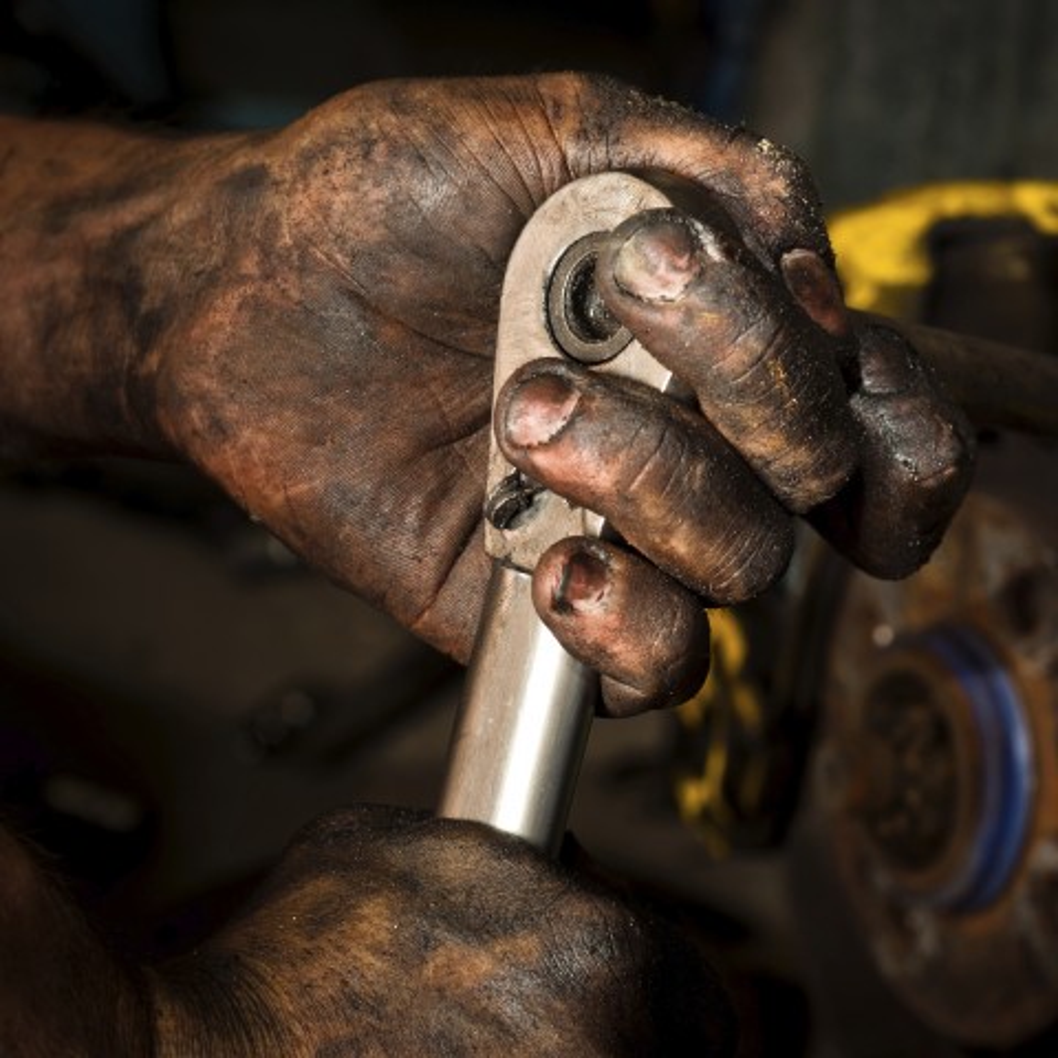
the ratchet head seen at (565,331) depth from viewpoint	343 mm
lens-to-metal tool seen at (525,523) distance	348 mm
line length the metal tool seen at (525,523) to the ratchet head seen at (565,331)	33 mm
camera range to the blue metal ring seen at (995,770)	563 mm
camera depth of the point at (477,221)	391 mm
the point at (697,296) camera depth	322 mm
